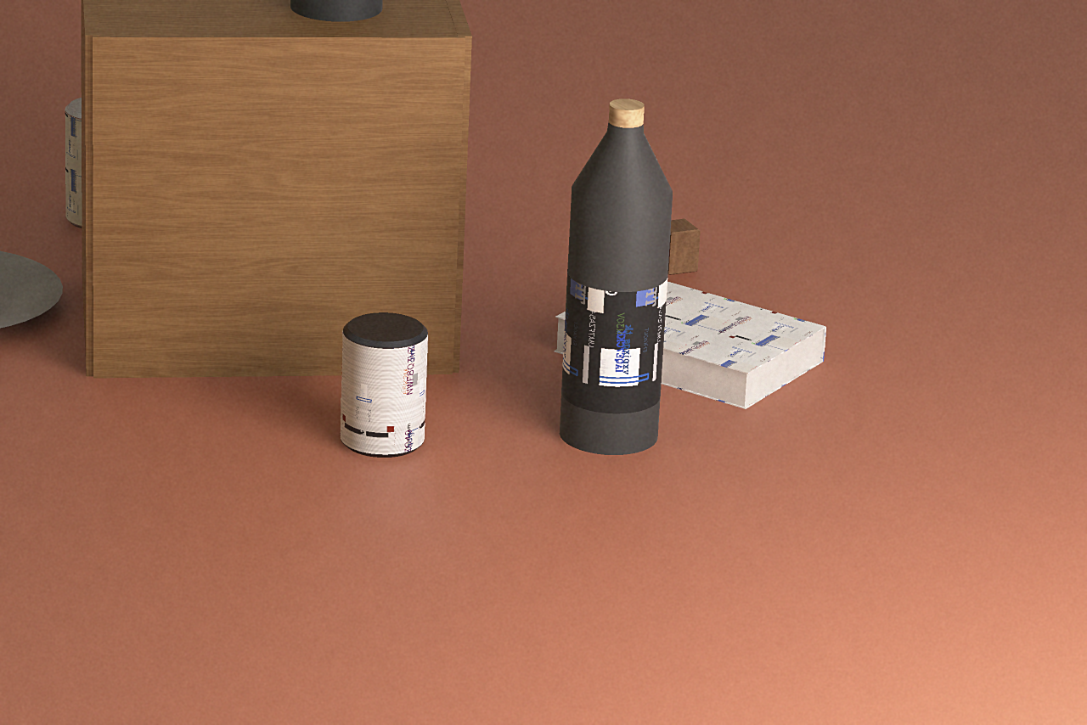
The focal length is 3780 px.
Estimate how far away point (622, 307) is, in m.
3.27
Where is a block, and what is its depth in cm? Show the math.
Position in the image: (683, 247)
Opposite edges: (682, 272), (686, 219)
Span in the image = sqrt((686 - 682)**2 + (272 - 219)**2) = 53 px
Actual span ~ 5.3 cm
Distance from the camera = focal length * actual span / span in the image = 3780 * 5.3 / 53 = 378.0 cm
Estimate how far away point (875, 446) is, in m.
3.37
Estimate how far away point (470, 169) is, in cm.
397.8
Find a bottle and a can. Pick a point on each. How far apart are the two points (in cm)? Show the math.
Bottle: pixel (616, 292), depth ~ 326.4 cm
Can: pixel (384, 384), depth ~ 326.7 cm
Offset across the image ~ 21.7 cm
Depth offset = 326.7 - 326.4 = 0.3 cm
Distance = sqrt(offset across the image**2 + depth offset**2) = sqrt(21.7**2 + 0.3**2) = 21.7 cm
